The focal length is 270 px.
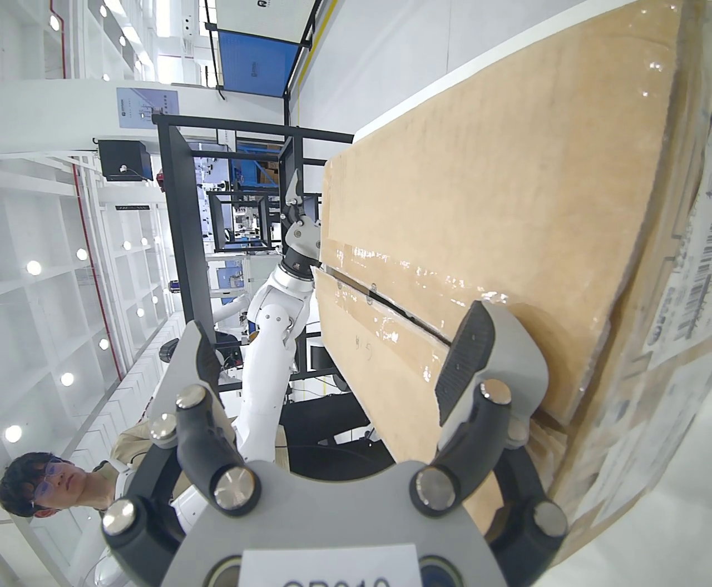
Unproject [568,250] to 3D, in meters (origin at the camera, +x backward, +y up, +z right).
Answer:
(-0.078, 0.014, 0.067)

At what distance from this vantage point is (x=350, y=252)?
0.836 ft

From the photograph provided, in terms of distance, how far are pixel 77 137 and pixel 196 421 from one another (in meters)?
4.17

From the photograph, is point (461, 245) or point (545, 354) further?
point (461, 245)

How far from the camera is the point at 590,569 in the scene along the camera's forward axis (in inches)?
8.45

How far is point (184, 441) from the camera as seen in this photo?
69 millimetres

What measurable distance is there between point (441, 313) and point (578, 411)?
0.223ft

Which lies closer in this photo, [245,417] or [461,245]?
[461,245]

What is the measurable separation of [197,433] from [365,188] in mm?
196

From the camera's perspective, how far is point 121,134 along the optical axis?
8.904ft

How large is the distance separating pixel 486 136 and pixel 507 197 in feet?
0.09

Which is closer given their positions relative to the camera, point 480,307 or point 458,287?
point 480,307

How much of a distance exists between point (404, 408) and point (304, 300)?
0.31m

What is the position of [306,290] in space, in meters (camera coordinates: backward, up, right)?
(-0.465, 0.006, -0.071)

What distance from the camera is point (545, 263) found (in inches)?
3.37

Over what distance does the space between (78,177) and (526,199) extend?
537.7 cm

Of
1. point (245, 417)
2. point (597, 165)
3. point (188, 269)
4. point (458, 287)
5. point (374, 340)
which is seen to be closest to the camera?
point (597, 165)

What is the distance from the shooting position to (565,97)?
7.2 centimetres

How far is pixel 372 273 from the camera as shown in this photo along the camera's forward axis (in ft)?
0.70

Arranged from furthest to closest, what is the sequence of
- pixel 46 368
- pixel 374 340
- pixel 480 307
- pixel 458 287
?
1. pixel 46 368
2. pixel 374 340
3. pixel 458 287
4. pixel 480 307

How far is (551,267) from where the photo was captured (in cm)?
8.4

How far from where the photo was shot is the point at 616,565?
0.20 meters

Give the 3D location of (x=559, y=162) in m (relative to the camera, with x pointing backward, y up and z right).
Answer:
(-0.077, 0.041, 0.065)
